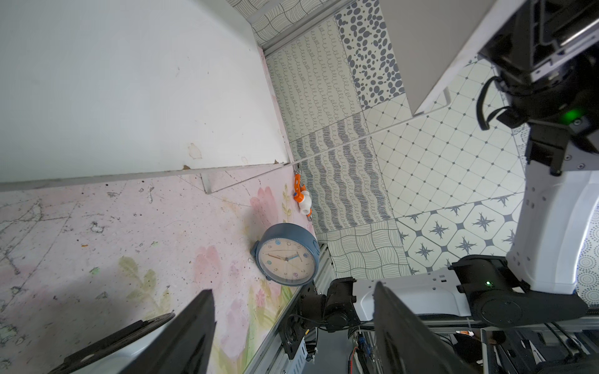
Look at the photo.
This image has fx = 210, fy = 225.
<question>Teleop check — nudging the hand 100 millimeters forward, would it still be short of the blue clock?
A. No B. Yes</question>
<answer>B. Yes</answer>
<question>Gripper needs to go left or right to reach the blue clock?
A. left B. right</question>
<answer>A. left</answer>
